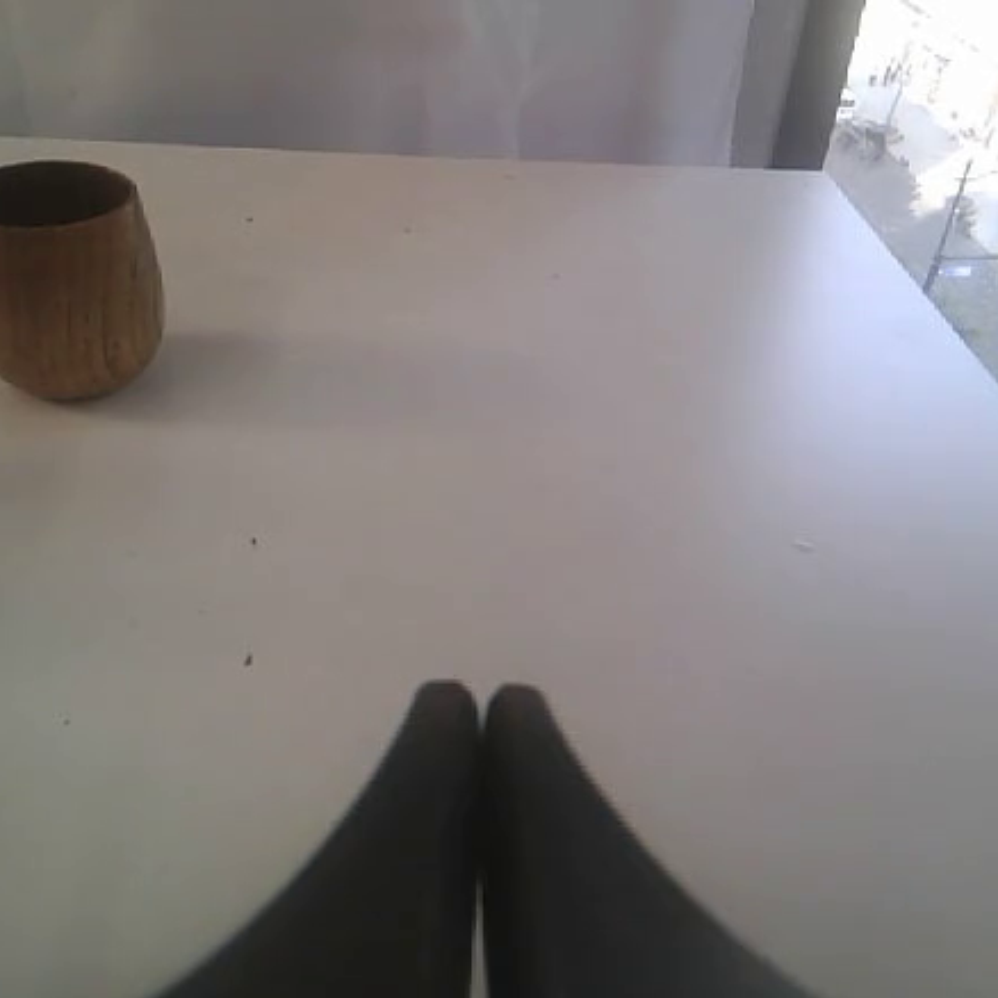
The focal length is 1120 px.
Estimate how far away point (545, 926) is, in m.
0.074
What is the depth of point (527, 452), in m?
0.453
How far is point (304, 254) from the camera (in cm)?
59.5
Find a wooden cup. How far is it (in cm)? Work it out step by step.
Pixel: (58, 279)
Edge pixels: (39, 162), (78, 398)
Size in pixels = √((78 − 39)² + (398 − 162)²) = 239 px
True size ≈ 9.7 cm
Depth = focal length × true size ÷ size in pixels = 1120 × 9.7 ÷ 239 = 45.5 cm
